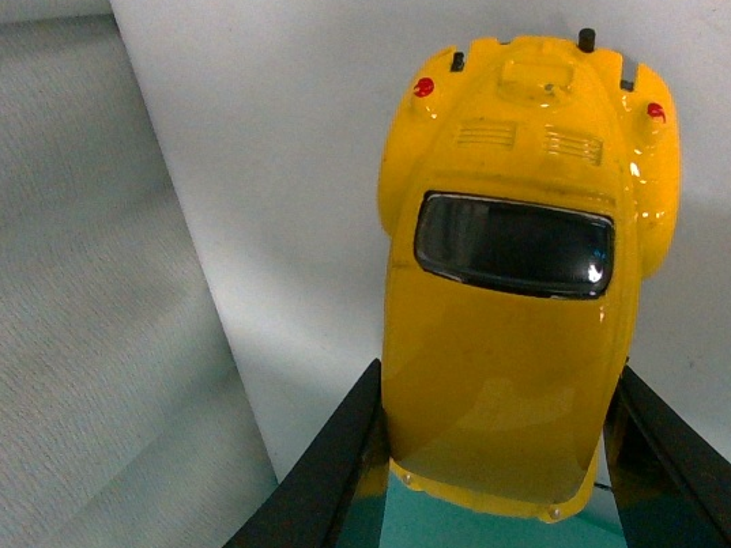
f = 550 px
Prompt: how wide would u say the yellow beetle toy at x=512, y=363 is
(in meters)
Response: Best guess: 0.035 m.

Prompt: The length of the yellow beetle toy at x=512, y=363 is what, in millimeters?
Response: around 76 mm

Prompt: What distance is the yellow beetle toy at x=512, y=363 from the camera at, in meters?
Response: I'd say 0.075 m.

